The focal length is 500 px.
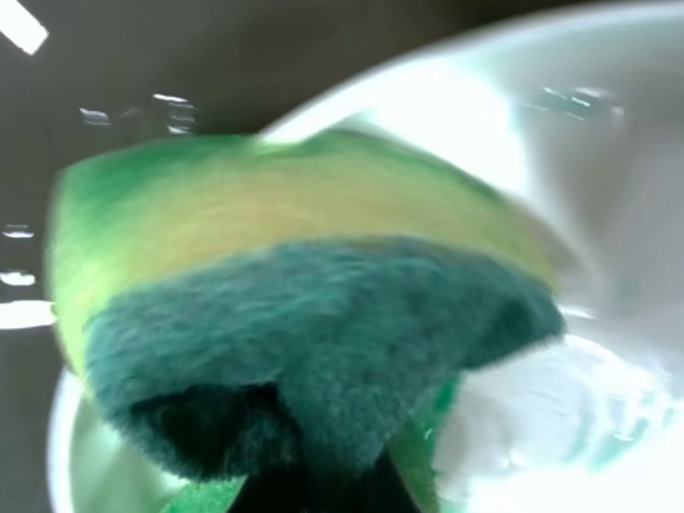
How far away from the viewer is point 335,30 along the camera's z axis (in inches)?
2.98

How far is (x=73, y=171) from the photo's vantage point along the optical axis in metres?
0.08

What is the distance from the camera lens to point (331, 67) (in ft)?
0.26

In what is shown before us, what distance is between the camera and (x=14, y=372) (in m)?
0.10

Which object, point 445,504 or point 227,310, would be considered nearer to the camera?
point 227,310

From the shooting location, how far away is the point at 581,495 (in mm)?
131

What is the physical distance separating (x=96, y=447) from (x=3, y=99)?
0.238ft

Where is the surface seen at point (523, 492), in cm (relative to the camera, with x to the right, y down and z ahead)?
(4.6, 6.0, 12.7)

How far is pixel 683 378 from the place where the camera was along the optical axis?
115 millimetres

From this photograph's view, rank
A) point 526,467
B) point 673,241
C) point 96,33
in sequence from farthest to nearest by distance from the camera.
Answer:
point 526,467, point 673,241, point 96,33

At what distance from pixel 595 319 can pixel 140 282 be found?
0.09m

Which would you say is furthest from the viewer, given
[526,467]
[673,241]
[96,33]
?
[526,467]

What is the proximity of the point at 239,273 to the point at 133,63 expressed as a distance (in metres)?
0.04

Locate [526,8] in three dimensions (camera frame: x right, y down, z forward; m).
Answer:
(0.028, -0.038, 0.078)

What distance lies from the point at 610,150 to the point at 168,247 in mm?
78

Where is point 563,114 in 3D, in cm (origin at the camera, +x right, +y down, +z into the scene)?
(3.7, -2.4, 8.5)

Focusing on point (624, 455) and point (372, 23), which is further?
point (624, 455)

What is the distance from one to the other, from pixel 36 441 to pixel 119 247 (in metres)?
0.06

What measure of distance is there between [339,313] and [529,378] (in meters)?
0.06

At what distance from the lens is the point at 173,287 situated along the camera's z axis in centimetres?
7.9

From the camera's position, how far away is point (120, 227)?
82mm

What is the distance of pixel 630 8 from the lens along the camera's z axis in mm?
78

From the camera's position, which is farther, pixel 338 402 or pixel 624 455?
pixel 624 455
